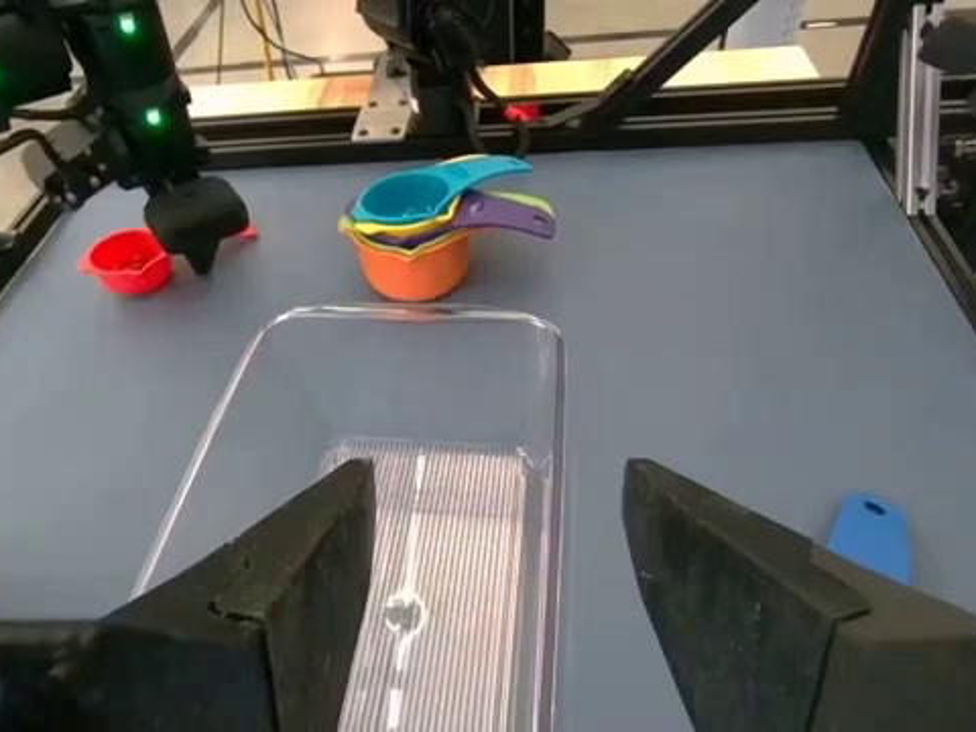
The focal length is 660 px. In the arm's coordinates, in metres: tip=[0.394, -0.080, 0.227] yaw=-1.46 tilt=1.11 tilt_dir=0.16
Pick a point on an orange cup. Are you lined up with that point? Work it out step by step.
Orange cup: at (415, 277)
Spot straight below the gripper: below the image
Offset right in the image ~ -0.046 m
Offset up in the image ~ 0.294 m
Image right, in the arm's axes = (cos(yaw), sin(yaw)) = (cos(-1.46), sin(-1.46)) = (0.111, -0.994)
Image up, in the arm's axes = (-sin(yaw), cos(yaw)) = (0.994, 0.111)
Move = offset right * image right + offset up * image up = -0.046 * (0.111, -0.994) + 0.294 * (0.994, 0.111) = (0.287, 0.078) m
Target = tip + move = (0.394, -0.080) + (0.287, 0.078) = (0.681, -0.002) m
Distance to move = sqrt(0.287**2 + 0.078**2) = 0.297 m
Lined up (within 0.02 m)? 0.297 >= 0.02, so no
